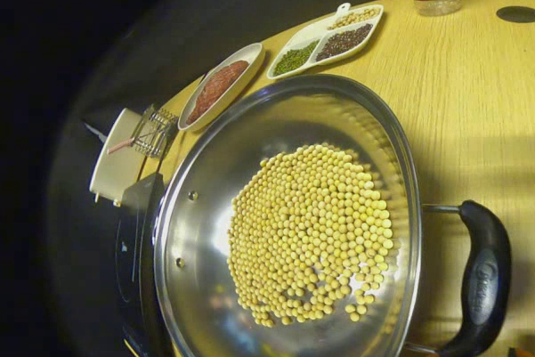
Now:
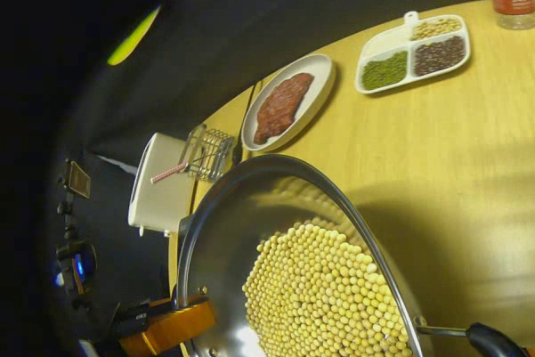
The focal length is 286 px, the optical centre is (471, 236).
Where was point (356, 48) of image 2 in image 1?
[287, 38]
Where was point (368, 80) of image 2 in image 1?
[280, 67]
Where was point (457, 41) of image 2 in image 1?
[367, 28]
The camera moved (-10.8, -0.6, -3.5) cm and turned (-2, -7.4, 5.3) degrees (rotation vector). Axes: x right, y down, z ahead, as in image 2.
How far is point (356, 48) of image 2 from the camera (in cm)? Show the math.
Match in image 1: (287, 38)
Lens distortion: too large to triangulate
Depth ≈ 35.7 cm
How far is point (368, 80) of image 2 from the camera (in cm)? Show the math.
Match in image 1: (280, 67)
Lens distortion: too large to triangulate
Depth ≈ 31.3 cm
